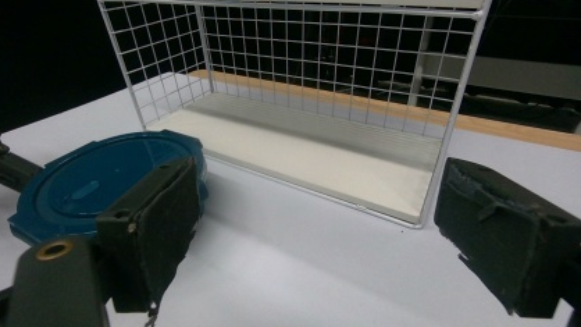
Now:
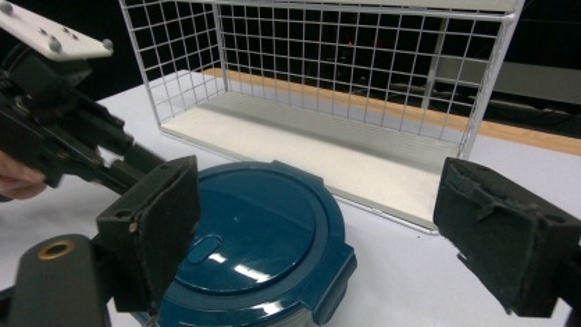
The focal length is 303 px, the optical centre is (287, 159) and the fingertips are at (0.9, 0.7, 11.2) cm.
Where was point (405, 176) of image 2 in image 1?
[389, 172]
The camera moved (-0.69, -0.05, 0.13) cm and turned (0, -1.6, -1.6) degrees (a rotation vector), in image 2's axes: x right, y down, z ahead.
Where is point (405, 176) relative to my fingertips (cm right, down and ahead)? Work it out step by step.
Same point in image 1: (389, 172)
Lens distortion: small
Corrected for the turn = (389, 172) rotated by (0, 1.6, 1.6) degrees = (398, 175)
Shift in x = 398 - 405 = -7 px, too small to triangulate
Estimated depth ≈ 33.7 cm
Right of the camera = (x - centre x) * depth / focal length = (405 - 287) * 33.7 / 303 = 13.1 cm
Down from the camera = (y - centre y) * depth / focal length = (176 - 159) * 33.7 / 303 = 1.9 cm
From the fingertips = (right, down, depth) - fingertips = (13.1, 1.9, 33.7) - (0.9, 0.7, 11.2) = (12.2, 1.2, 22.5) cm
Between the fingers? no
